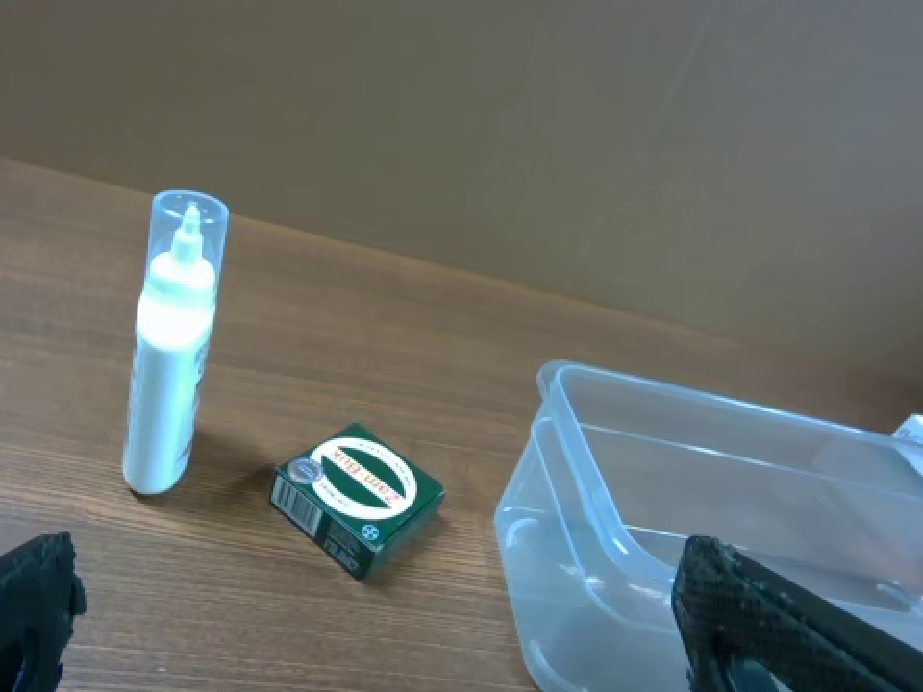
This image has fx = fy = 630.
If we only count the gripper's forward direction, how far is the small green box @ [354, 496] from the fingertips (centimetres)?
16.5

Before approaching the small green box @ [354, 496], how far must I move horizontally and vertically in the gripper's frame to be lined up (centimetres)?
1.2 to the left, 12.2 down

